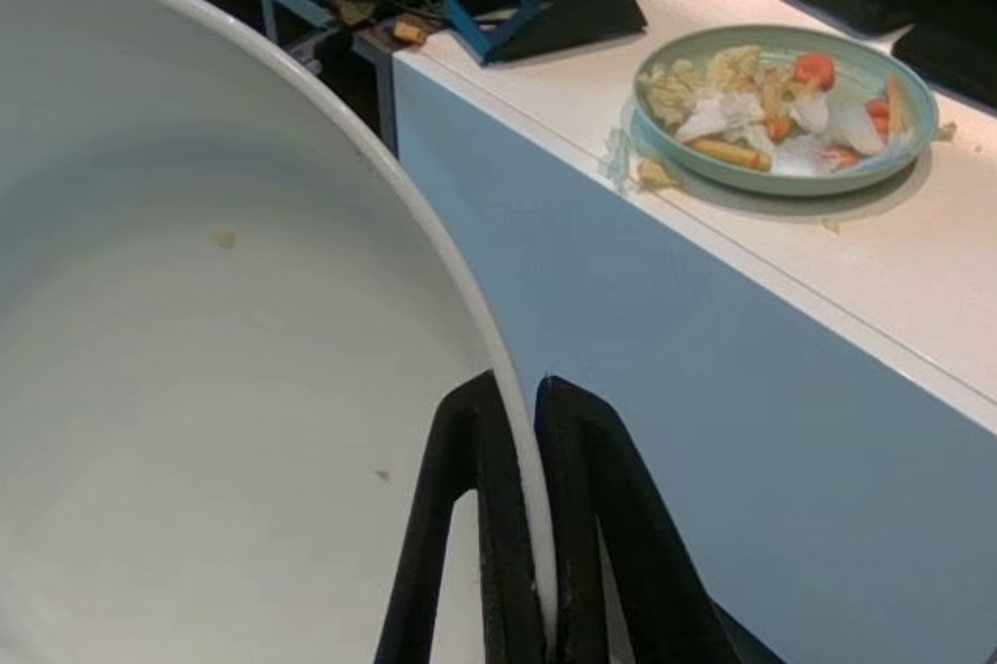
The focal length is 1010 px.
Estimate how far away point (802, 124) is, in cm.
66.7
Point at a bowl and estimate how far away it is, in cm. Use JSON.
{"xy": [861, 64], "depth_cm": 70.6}
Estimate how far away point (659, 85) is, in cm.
68.8
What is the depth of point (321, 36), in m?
0.780
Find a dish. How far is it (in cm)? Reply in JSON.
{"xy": [786, 111], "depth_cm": 67.7}
